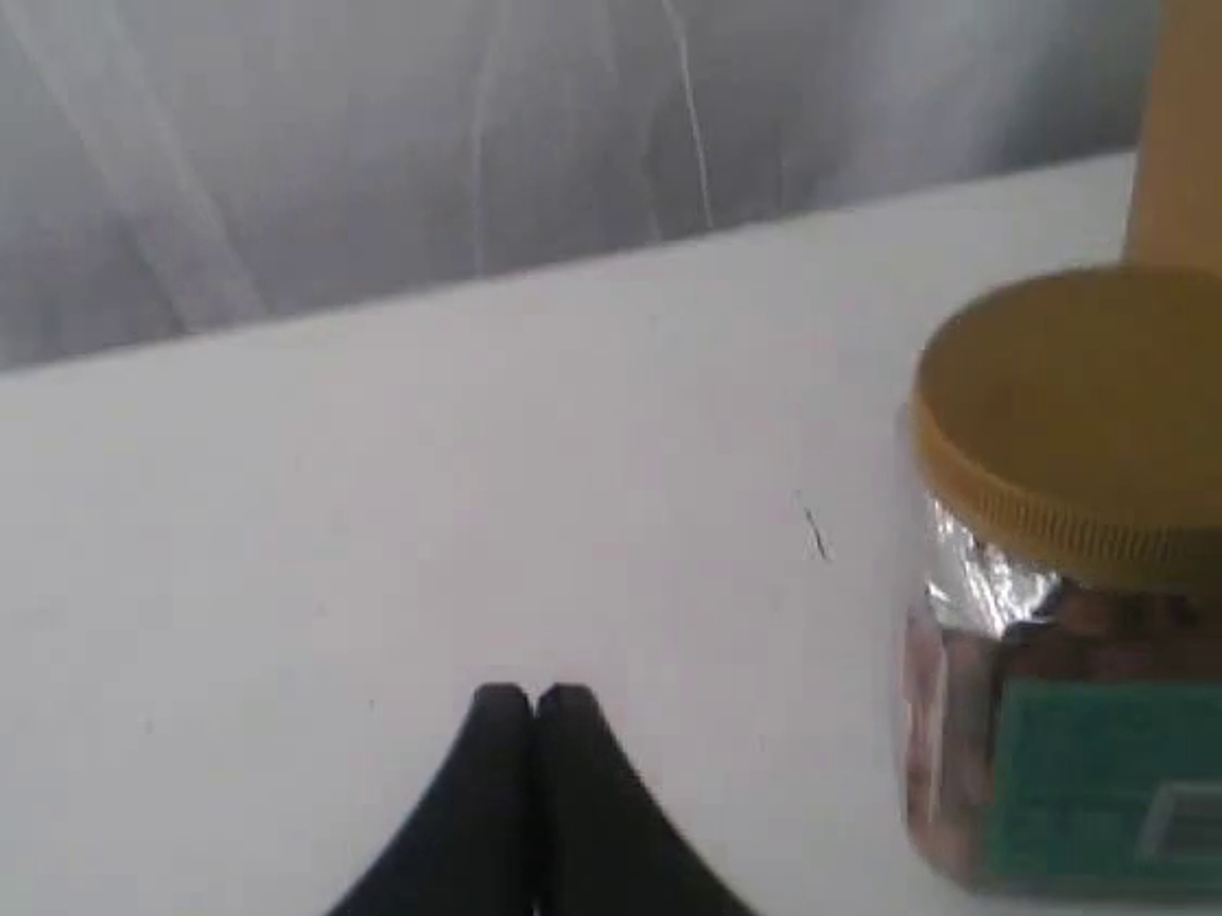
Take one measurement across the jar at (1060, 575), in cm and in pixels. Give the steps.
Physical size ~ 15.9 cm
Endpoints: (1060, 274), (1060, 890)
Size in the image = 890 - 274 = 616 px
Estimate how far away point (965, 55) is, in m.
0.60
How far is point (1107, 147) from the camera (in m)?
0.65
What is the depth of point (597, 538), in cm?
44.5
